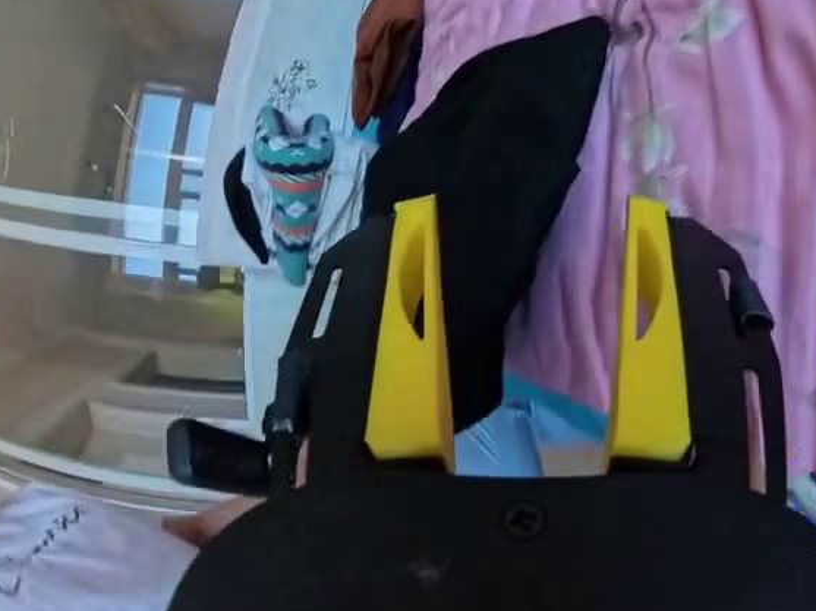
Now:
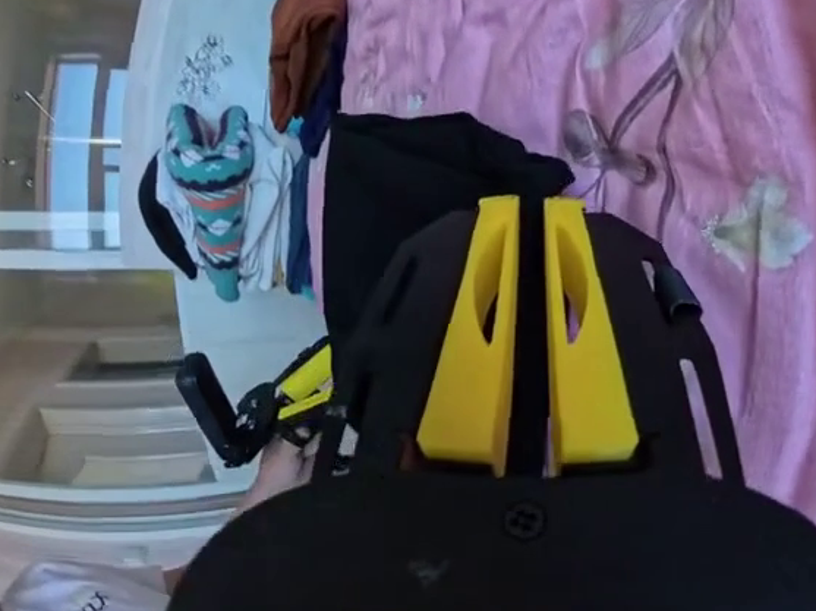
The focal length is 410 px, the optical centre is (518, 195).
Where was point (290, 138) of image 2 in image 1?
[367, 138]
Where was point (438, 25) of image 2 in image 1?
[497, 1]
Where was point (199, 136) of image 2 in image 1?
[286, 131]
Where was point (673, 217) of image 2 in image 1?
[653, 47]
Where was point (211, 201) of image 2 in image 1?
[292, 183]
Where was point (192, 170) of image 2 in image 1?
[278, 154]
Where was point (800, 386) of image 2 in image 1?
[758, 118]
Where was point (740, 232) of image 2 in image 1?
[696, 32]
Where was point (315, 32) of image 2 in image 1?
[396, 35]
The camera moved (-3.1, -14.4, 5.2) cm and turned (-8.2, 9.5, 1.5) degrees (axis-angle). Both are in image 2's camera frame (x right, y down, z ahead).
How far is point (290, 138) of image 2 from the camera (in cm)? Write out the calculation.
In image 1: (367, 138)
Lens distortion: too large to triangulate
Estimated depth ≈ 91.2 cm
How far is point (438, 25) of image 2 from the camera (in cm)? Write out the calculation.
In image 1: (497, 1)
Lens distortion: too large to triangulate
Estimated depth ≈ 38.0 cm
